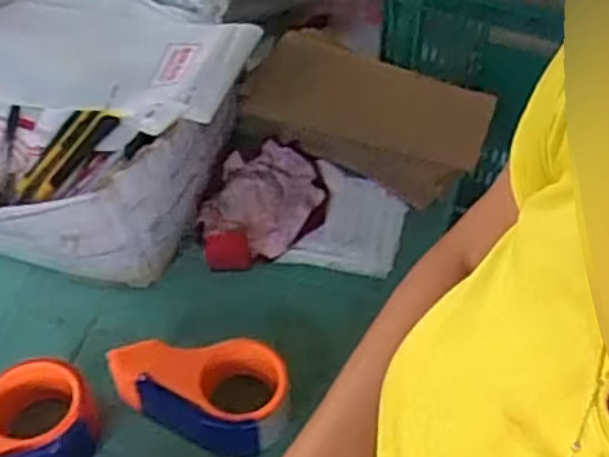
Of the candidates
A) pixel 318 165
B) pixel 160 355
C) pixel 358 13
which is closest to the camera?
pixel 160 355

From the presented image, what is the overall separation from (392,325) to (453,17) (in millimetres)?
479

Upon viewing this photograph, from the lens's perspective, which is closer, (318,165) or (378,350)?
(378,350)

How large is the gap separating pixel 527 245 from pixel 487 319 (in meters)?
0.032

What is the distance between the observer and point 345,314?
810mm

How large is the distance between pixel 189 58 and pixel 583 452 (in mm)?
644

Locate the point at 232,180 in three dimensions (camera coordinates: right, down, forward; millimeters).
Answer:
(-79, -53, 887)

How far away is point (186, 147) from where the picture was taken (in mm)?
787

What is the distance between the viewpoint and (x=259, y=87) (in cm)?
93.7

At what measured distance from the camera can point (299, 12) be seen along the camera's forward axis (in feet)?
3.941

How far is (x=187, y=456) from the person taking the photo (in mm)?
718

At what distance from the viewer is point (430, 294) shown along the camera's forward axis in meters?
0.489

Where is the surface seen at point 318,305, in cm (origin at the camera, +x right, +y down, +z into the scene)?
(1.4, 7.9, 82.0)

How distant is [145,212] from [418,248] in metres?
0.287

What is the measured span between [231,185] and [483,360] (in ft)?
2.000

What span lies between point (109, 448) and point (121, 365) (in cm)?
7.6

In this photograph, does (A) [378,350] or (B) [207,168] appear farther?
(B) [207,168]

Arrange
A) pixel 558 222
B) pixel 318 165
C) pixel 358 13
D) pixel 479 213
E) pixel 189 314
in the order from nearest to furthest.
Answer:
pixel 558 222 → pixel 479 213 → pixel 189 314 → pixel 318 165 → pixel 358 13

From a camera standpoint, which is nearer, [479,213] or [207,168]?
[479,213]

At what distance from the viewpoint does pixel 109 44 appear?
0.859 metres

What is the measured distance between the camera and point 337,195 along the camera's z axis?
886mm

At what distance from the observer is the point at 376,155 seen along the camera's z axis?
34.40 inches

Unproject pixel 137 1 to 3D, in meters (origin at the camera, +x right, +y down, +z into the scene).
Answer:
(-0.189, -0.256, 0.914)
